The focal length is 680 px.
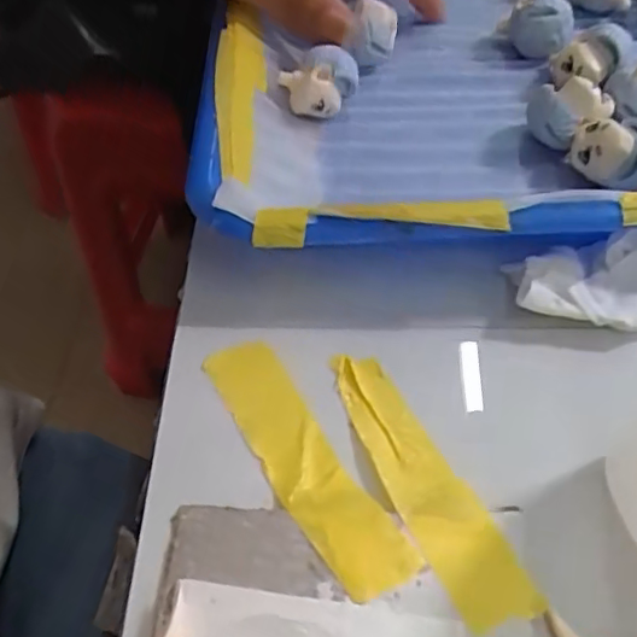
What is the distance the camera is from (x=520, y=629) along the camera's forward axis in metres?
0.161

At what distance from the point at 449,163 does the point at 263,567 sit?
0.511 feet

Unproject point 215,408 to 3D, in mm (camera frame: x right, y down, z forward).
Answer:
(-30, 26, 198)

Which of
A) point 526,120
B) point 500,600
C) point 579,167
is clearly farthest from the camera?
point 526,120

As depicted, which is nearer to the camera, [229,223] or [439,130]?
[229,223]

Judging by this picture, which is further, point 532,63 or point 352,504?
point 532,63

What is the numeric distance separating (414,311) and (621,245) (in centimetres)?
6.6

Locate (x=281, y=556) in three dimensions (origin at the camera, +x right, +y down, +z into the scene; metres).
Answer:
(-0.009, 0.060, 0.171)

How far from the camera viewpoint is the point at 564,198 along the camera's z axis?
20.0cm

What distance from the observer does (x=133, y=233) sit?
0.710 meters

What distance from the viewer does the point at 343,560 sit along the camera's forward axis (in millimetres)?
170

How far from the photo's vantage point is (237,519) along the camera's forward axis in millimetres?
177

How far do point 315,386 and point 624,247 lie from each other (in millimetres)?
104

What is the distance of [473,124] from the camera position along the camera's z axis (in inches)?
10.32

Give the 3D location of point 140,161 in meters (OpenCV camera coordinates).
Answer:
(-0.162, -0.143, 0.614)

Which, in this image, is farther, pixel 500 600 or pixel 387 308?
pixel 387 308

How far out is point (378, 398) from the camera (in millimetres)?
199

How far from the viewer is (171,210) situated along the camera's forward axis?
64.0 centimetres

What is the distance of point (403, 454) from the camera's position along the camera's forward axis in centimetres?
18.8

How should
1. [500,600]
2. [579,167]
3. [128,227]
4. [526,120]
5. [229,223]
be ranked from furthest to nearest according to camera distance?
[128,227], [526,120], [579,167], [229,223], [500,600]

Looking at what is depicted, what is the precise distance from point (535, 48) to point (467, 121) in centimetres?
4.4

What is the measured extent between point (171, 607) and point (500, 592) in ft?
0.263

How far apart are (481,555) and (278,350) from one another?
0.274 feet
